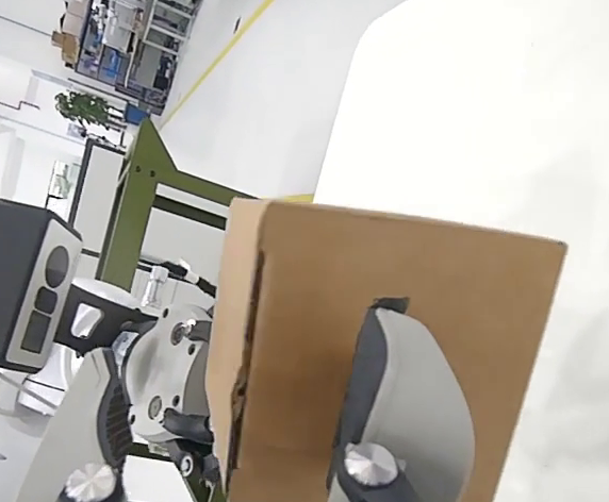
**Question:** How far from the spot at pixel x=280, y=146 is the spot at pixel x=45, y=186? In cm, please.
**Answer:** 450.3 centimetres

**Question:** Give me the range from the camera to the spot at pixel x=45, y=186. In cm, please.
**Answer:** 586.7 centimetres

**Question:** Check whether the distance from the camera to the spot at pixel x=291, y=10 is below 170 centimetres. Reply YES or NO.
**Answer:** NO

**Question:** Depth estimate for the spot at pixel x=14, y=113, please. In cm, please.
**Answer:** 583.7 centimetres

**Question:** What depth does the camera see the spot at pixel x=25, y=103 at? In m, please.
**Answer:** 5.784 metres

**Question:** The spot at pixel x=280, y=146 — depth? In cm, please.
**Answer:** 245.7 centimetres

